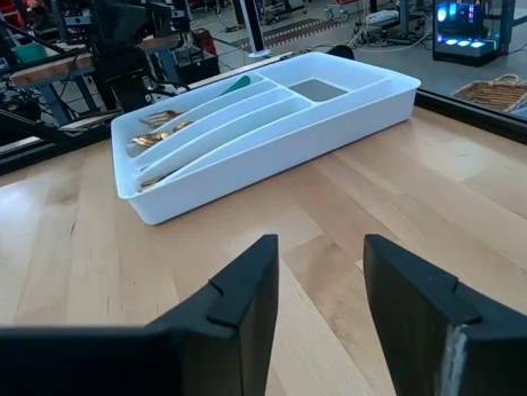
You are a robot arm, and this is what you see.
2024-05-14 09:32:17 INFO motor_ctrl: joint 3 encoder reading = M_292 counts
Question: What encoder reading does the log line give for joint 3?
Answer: The encoder reading for joint 3 is M_292 counts.

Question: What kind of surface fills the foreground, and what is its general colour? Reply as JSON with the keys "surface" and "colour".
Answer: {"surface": "wooden tabletop", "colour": "light brown"}

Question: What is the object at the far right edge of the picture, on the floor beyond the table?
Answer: It is a brown woven basket.

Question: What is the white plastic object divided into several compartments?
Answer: It is a cutlery tray.

Question: What left-right shift would put the TCP in line with the tray at pixel 269,145, in millimetres? Just the number. Count left as positive.
Answer: 34

Question: Looking down the gripper's axis, how far ahead of the tips is the tray at pixel 269,145, in millimetres? Just the number.
Answer: 316

